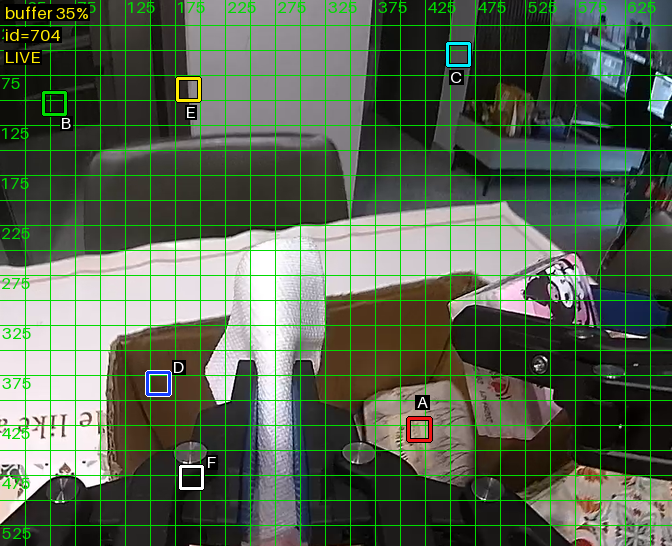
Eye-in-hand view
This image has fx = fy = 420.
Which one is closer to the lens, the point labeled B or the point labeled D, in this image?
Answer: the point labeled D
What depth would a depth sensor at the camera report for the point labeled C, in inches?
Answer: 91.6 inches
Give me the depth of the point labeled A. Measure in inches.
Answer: 10.9 inches
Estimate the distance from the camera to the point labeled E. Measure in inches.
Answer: 44.3 inches
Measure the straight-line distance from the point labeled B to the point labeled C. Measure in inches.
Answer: 112.2 inches
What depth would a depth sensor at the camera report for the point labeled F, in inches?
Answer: 2.7 inches
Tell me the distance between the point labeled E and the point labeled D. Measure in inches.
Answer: 45.1 inches
